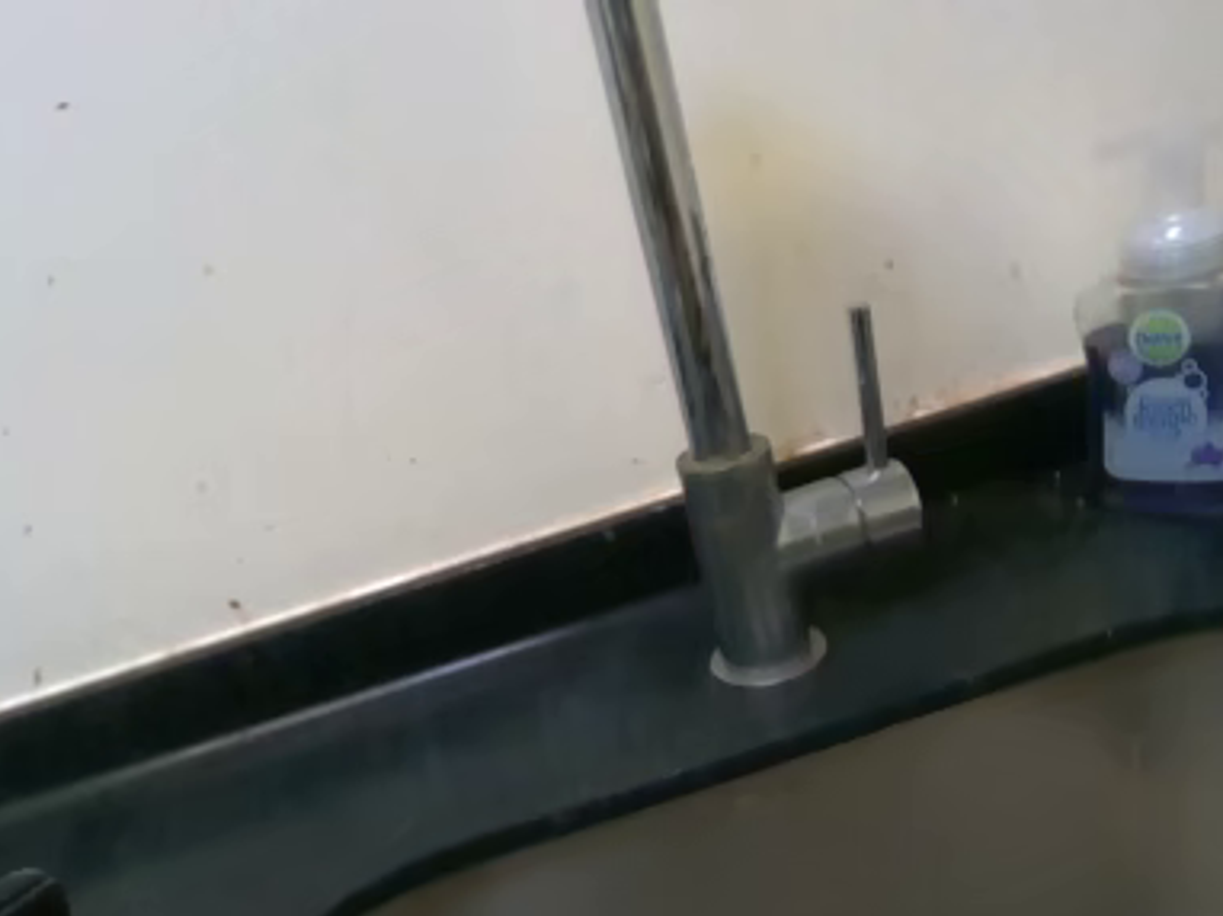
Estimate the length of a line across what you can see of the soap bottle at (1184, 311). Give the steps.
Real size ≈ 14.8 cm
Edge pixels: (1177, 510), (1190, 148)
Size in pixels = √((1190 − 1177)² + (510 − 148)²) = 362 px
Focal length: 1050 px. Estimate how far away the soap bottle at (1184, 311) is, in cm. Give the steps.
Distance from the camera = focal length × real size / size in pixels = 1050 × 14.8 / 362 = 42.9 cm
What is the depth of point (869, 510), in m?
0.390
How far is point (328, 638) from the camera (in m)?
0.481
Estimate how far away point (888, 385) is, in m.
0.483
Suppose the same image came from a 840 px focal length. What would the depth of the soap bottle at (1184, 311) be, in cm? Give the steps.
Distance from the camera = focal length × real size / size in pixels = 840 × 14.8 / 362 = 34.3 cm
